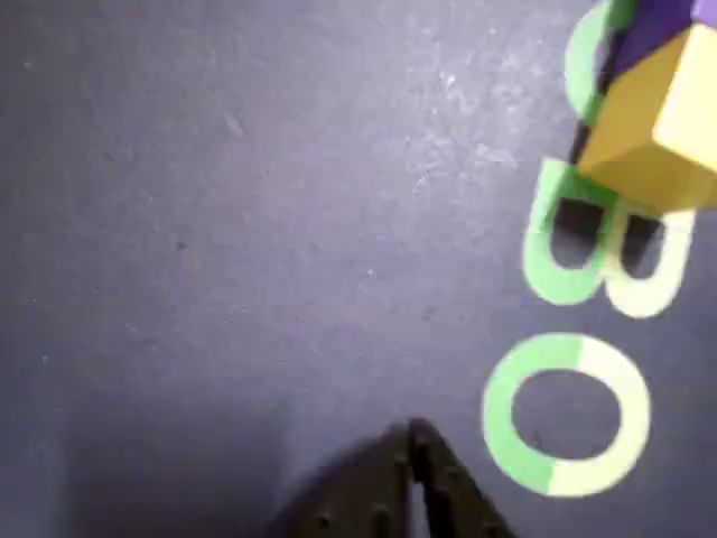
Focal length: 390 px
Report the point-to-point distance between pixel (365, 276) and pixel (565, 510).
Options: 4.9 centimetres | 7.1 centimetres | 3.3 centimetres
7.1 centimetres

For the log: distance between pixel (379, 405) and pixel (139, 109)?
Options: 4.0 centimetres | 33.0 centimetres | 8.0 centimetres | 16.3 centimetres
8.0 centimetres

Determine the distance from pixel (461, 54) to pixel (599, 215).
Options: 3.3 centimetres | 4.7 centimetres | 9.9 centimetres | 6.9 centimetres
4.7 centimetres

